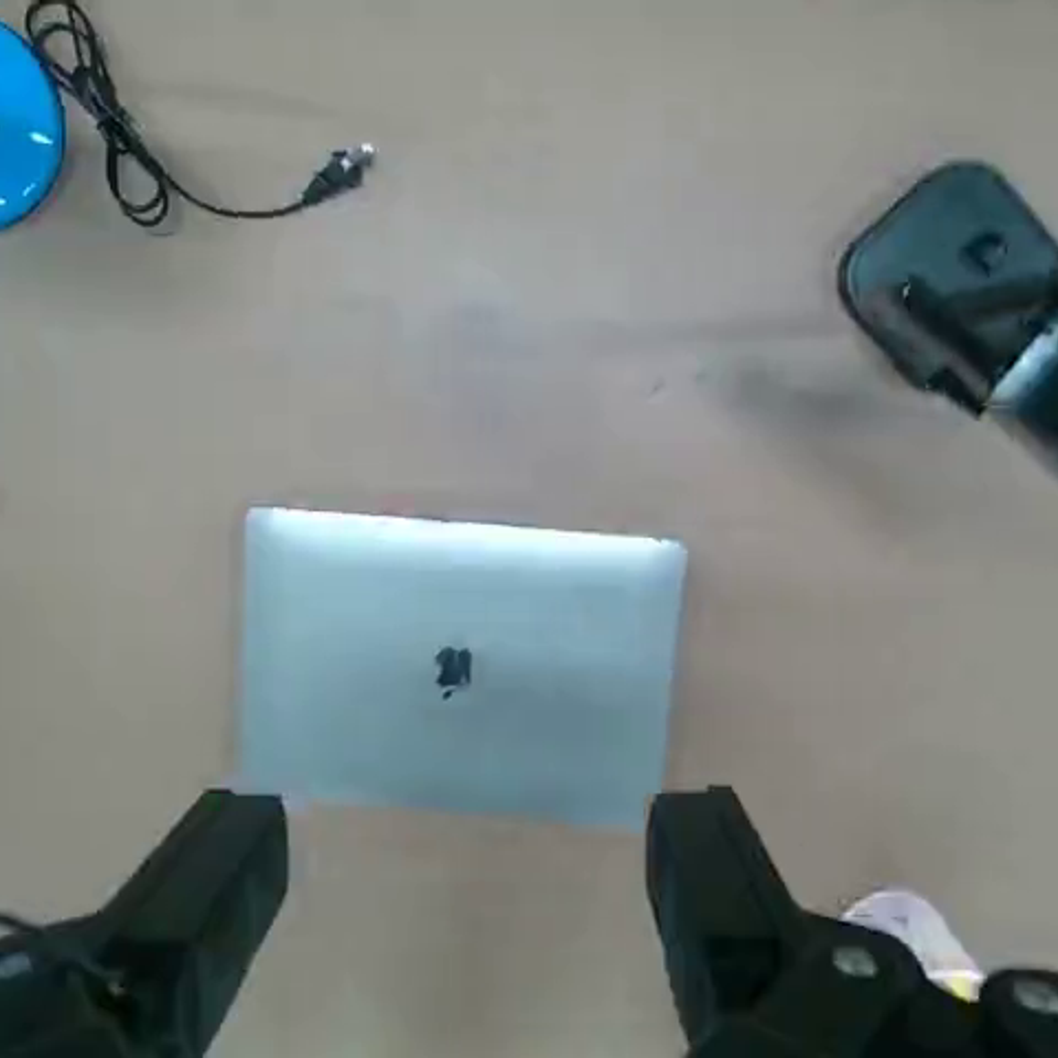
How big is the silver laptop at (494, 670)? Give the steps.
Physical span ~ 30.3 cm
Endpoints: (242, 650), (670, 685)
Span in the image = sqrt((670 - 242)**2 + (685 - 650)**2) = 429 px
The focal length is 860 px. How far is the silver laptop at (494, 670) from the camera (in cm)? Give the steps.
Depth = focal length * physical span / span in the image = 860 * 30.3 / 429 = 60.7 cm
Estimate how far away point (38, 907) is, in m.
0.643
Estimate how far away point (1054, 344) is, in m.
0.331
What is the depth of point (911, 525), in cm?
58.9
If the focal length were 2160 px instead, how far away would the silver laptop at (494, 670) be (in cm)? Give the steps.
Depth = focal length * physical span / span in the image = 2160 * 30.3 / 429 = 152.6 cm
